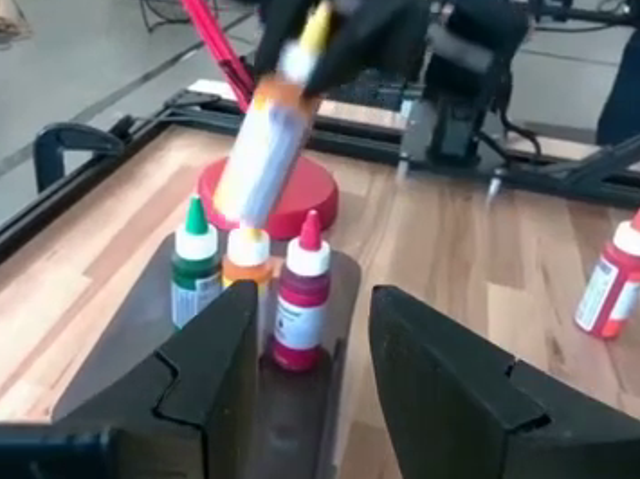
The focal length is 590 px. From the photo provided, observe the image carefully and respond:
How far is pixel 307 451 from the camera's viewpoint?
0.37 metres

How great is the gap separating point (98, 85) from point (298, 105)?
11.279ft

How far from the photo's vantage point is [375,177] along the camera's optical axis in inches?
27.64

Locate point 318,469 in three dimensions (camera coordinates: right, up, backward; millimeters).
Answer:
(-2, -137, -357)

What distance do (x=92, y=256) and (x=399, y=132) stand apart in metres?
0.44

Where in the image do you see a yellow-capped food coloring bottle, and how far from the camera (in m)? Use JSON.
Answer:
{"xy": [273, 135], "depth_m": 0.294}

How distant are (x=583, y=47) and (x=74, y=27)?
4.03m

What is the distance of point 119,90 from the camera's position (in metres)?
3.30

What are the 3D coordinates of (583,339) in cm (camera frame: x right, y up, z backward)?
(21.1, -8.0, -49.2)

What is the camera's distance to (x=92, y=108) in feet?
10.04

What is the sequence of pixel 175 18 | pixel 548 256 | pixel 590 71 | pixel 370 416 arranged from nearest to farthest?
pixel 370 416 → pixel 548 256 → pixel 590 71 → pixel 175 18

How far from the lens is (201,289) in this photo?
38.0 cm

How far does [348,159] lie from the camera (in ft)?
2.42

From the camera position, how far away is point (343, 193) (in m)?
0.66

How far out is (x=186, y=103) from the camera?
80.1cm

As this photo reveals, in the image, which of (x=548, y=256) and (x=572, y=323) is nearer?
(x=572, y=323)

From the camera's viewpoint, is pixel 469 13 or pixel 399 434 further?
pixel 469 13

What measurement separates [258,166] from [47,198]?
34.8cm
